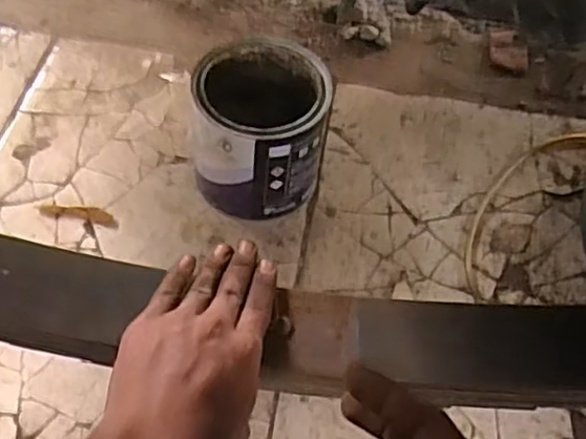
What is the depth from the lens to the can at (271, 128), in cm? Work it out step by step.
Edges: (266, 37), (266, 220)
True size across the line of sight ≈ 21.3 cm
Apparent size = 220 - 37 = 183 px
Focal length ≈ 710 px
Depth = focal length × true size / apparent size = 710 × 21.3 / 183 = 82.6 cm
